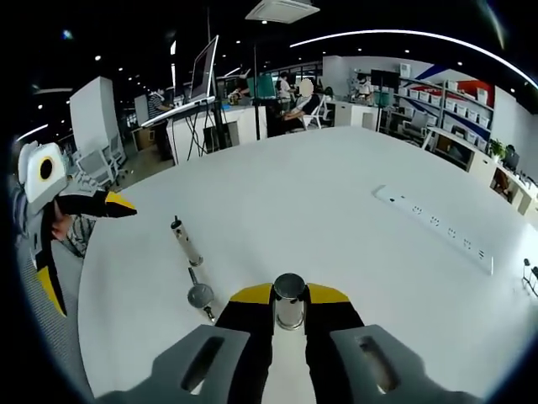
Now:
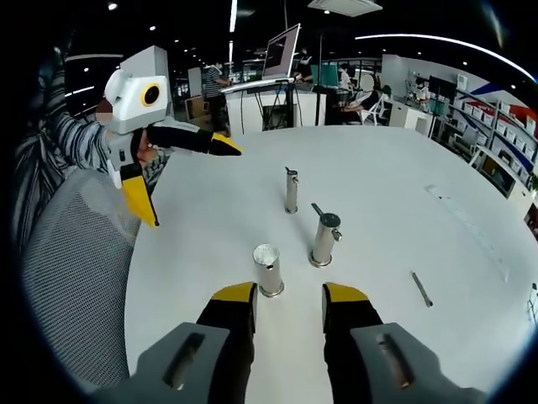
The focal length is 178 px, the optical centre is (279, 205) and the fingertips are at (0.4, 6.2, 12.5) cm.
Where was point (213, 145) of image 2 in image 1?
[108, 207]
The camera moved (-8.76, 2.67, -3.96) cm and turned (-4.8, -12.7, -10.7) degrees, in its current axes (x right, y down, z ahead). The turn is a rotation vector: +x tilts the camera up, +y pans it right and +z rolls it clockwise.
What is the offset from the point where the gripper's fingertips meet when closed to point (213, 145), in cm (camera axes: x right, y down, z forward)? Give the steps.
In image 1: (108, 207)
Lens distortion: too large to triangulate
Depth by eye: about 21.6 cm
Right of the camera: about -8.9 cm
Down from the camera: about -8.1 cm
From the fingertips = (right, down, depth) - fingertips = (-8.9, -8.1, 21.6) - (0.4, 6.2, 12.5) = (-9.3, -14.3, 9.1) cm
Is that point where the fingertips would close? no
